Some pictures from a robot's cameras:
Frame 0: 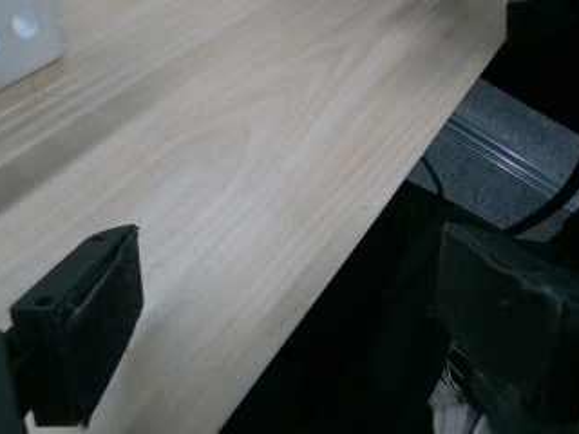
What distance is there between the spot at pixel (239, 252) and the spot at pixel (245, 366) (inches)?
1.4 inches or so.
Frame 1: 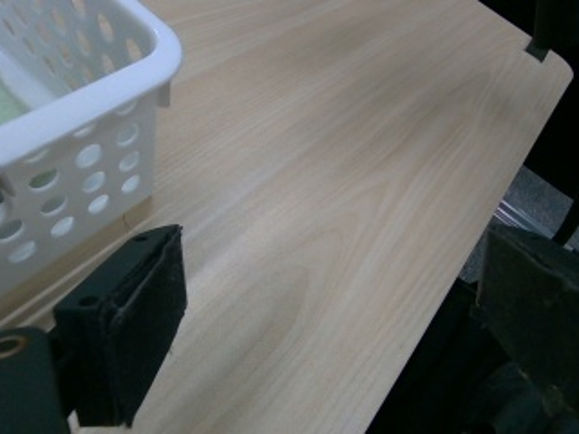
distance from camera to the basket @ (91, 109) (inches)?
Roughly 4.0 inches from the viewpoint.
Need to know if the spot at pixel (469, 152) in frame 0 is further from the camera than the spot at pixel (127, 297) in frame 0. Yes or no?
Yes.
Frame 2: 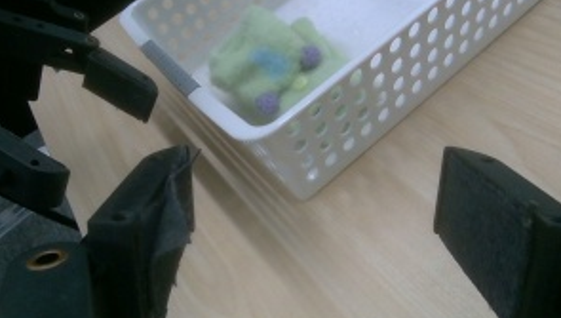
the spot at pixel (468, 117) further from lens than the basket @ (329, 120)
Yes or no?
Yes.
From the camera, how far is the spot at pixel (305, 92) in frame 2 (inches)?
Somewhere near 10.8 inches.
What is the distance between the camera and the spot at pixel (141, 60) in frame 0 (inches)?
That's 6.4 inches.
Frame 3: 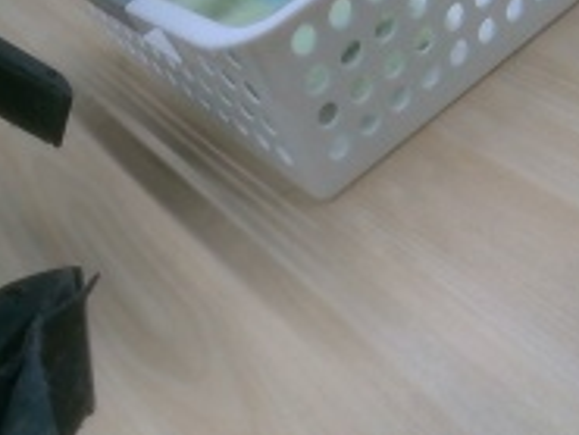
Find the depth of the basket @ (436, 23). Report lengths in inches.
9.4 inches.
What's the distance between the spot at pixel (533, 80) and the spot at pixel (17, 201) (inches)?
Around 9.3 inches.
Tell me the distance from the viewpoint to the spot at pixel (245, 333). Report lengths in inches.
Roughly 9.1 inches.
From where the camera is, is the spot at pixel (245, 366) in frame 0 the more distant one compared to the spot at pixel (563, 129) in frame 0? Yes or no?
No.
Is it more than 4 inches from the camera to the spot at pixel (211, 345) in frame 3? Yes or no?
Yes.
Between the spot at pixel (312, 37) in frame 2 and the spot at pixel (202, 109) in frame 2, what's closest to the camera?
The spot at pixel (202, 109) in frame 2 is nearer the lens.
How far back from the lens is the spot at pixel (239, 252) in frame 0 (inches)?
The spot at pixel (239, 252) in frame 0 sits about 5.1 inches away.
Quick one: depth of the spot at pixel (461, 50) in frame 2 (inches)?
Its depth is about 10.8 inches.
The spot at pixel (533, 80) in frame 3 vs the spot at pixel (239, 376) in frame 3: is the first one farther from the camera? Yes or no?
Yes.
